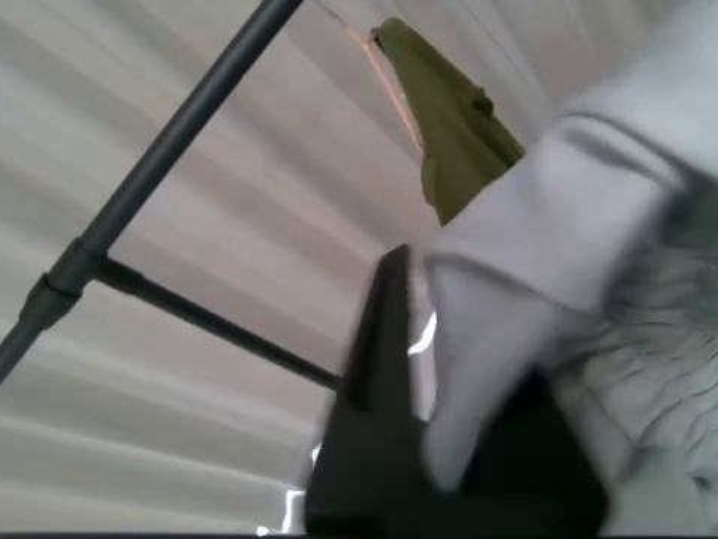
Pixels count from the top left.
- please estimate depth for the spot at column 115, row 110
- 0.960 metres.
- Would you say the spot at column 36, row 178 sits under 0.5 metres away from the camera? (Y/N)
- N.
